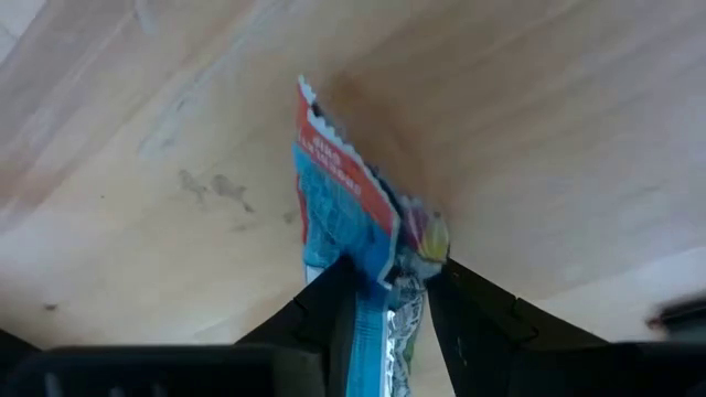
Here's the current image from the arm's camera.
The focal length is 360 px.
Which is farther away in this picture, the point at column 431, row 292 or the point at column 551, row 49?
point at column 431, row 292
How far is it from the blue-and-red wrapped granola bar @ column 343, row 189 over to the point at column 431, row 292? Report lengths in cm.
3.7
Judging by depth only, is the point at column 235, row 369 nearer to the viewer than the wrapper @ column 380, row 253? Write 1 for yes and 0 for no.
1
